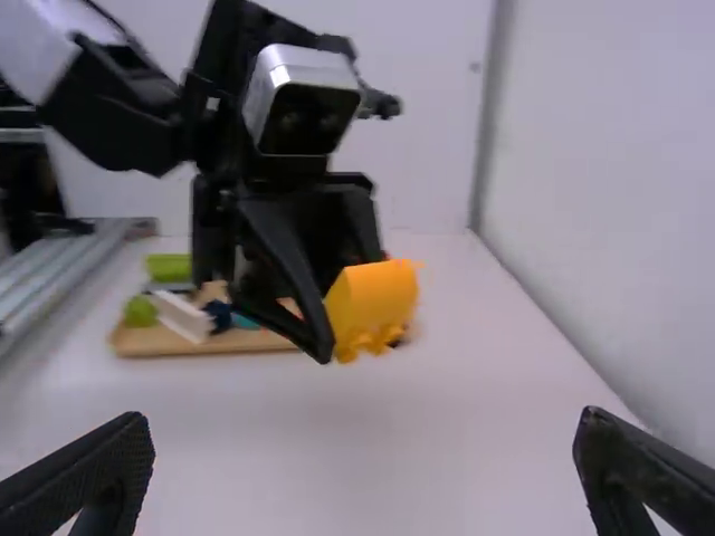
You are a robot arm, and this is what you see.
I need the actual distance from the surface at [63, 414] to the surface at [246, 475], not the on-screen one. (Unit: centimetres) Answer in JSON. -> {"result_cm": 21.1}
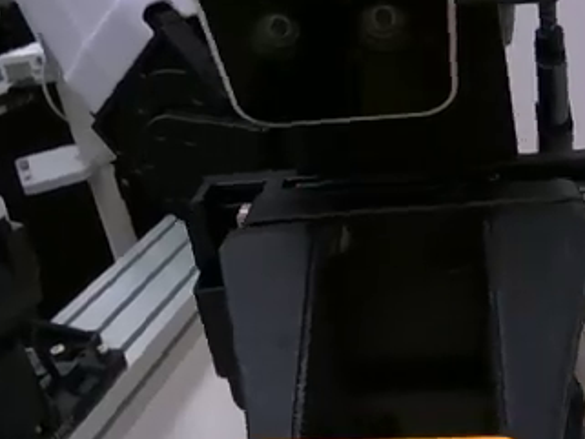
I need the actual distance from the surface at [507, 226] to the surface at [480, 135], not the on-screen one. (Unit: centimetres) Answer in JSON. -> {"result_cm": 2.6}
